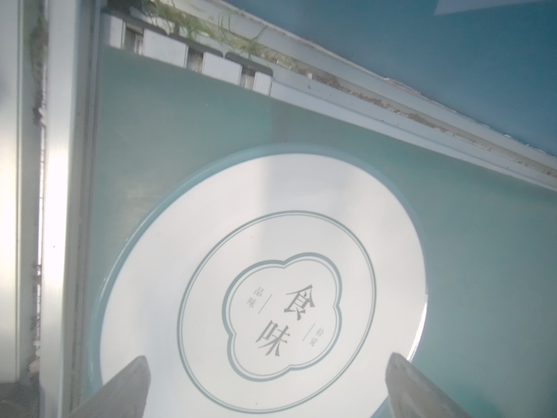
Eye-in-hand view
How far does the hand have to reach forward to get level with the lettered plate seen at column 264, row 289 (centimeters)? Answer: 5.4
